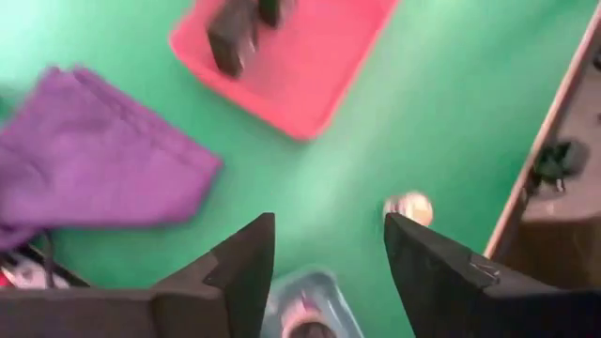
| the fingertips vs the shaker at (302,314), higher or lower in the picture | higher |
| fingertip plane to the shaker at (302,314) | 11.5 centimeters |
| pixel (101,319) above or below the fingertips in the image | below |
